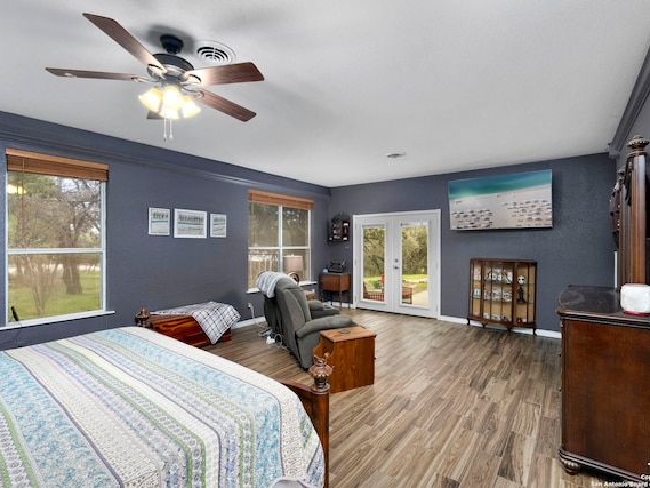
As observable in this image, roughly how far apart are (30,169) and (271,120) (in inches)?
95.3

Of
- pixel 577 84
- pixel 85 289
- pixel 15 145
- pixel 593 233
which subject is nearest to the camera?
pixel 577 84

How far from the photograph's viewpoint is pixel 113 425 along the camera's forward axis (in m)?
1.16

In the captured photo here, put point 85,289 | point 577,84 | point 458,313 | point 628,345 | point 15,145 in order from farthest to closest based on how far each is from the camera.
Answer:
point 458,313
point 85,289
point 15,145
point 577,84
point 628,345

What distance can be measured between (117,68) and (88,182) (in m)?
1.95

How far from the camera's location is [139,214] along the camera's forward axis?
12.8ft

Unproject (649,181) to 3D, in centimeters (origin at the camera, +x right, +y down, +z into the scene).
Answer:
(205, -40, 202)

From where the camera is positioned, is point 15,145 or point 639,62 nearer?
point 639,62

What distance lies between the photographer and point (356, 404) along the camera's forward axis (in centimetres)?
272

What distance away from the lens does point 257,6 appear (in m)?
1.58

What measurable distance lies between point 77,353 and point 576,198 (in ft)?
18.4

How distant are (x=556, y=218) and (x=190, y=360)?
16.2 feet

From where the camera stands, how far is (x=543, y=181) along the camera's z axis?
4.38 meters

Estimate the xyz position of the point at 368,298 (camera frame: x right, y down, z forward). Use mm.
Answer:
(884, 1117, 6474)

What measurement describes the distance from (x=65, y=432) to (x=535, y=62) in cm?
307

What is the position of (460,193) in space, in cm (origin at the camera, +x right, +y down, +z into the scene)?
(216, -80, 505)

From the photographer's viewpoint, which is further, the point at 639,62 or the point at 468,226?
the point at 468,226

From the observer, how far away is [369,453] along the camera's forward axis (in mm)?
2084

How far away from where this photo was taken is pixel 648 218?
2.09 meters

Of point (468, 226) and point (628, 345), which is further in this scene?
point (468, 226)

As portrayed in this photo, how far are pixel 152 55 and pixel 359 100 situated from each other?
5.01 feet

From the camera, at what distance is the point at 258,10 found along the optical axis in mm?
1605

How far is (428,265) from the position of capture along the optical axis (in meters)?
5.66
